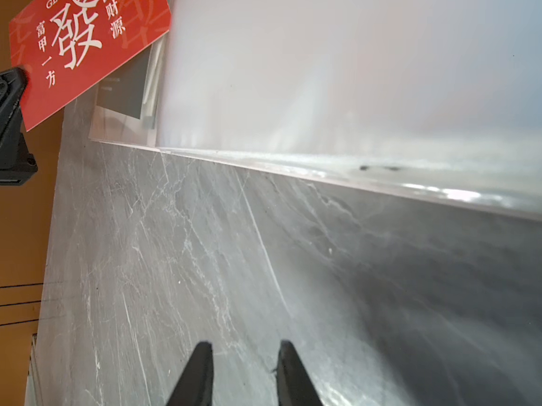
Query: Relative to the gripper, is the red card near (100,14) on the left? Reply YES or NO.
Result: YES
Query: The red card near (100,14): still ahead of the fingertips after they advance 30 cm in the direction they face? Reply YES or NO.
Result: NO
